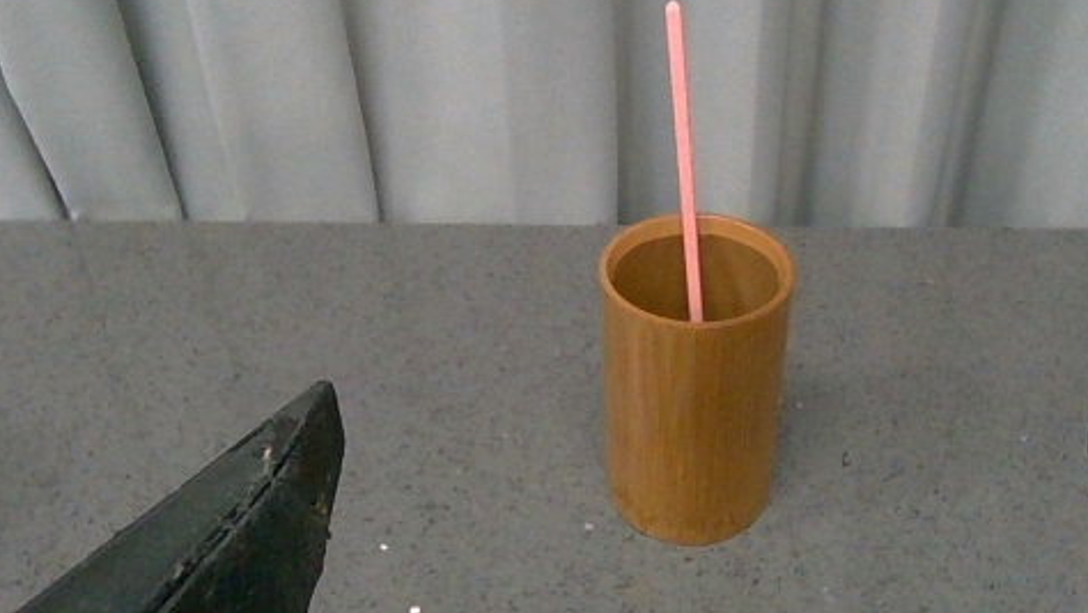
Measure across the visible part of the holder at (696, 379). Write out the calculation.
Physical span ≈ 7.5 cm
Edge pixels: (604, 379), (781, 379)
Apparent span = 781 - 604 = 177 px
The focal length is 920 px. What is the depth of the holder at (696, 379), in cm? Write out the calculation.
Distance = focal length · physical span / apparent span = 920 · 7.5 / 177 = 39.0 cm
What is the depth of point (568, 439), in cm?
47.4
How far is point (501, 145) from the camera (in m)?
0.622
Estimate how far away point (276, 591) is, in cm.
8.4
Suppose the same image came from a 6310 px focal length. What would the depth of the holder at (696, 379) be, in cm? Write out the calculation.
Distance = focal length · physical span / apparent span = 6310 · 7.5 / 177 = 267.4 cm
